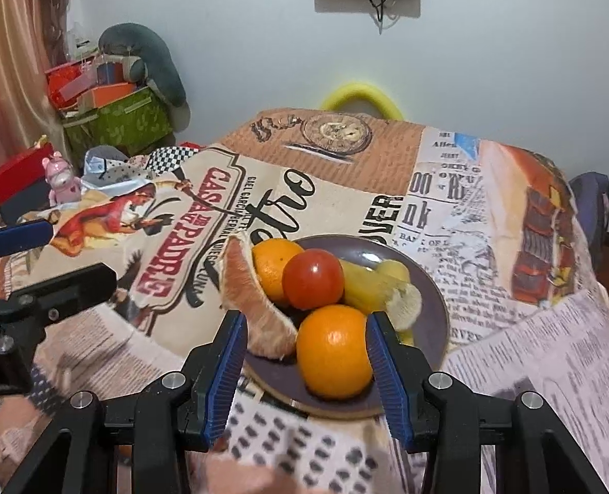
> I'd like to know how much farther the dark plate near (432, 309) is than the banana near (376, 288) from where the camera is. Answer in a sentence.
The difference in camera distance, the dark plate near (432, 309) minus the banana near (376, 288), is 5.0 cm.
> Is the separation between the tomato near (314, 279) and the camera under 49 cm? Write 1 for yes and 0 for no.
1
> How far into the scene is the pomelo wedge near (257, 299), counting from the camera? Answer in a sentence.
The photo places the pomelo wedge near (257, 299) at a depth of 24.1 cm.
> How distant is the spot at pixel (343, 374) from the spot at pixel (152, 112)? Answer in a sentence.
The spot at pixel (152, 112) and the spot at pixel (343, 374) sit about 161.7 cm from each other.
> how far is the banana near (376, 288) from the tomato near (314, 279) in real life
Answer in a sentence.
Between the tomato near (314, 279) and the banana near (376, 288), the distance is 4.5 cm.
